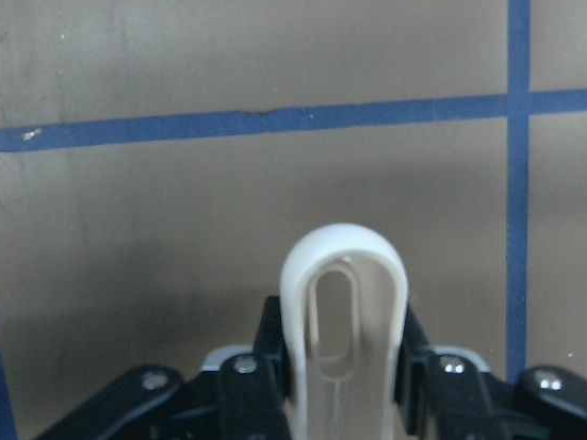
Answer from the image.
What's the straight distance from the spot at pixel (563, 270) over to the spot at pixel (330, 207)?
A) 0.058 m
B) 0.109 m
B

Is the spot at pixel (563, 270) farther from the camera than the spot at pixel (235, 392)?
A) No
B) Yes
B

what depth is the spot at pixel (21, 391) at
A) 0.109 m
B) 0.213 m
B

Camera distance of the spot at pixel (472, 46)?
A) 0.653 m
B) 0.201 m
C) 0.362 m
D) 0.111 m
B

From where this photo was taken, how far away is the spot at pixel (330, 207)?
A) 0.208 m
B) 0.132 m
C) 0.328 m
A

